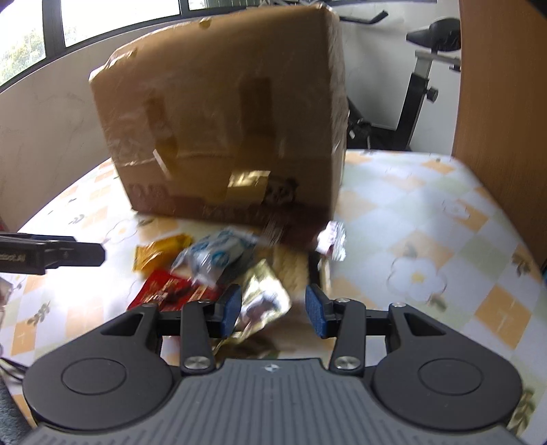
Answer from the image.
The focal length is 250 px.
Operator: Can you tell how far the surface at (378,241) is from the camera?
[A] 0.244 m [B] 0.430 m
Robot: A
Operator: From this vantage point, how far off is the surface at (199,60)?
[A] 0.174 m [B] 0.287 m
Robot: A
Operator: Check whether the surface at (432,335) lies at a greater depth than the surface at (289,10).
[A] No [B] Yes
Robot: A
Operator: Report the depth value at the surface at (326,142).
[A] 0.092 m [B] 0.200 m
Robot: B
Operator: hey which is further back, the surface at (119,41) or the surface at (247,276)
[A] the surface at (247,276) [B] the surface at (119,41)
Robot: B
Operator: Estimate the real-world distance between the surface at (432,335) and the surface at (378,241).
[A] 0.090 m [B] 0.189 m
Robot: B
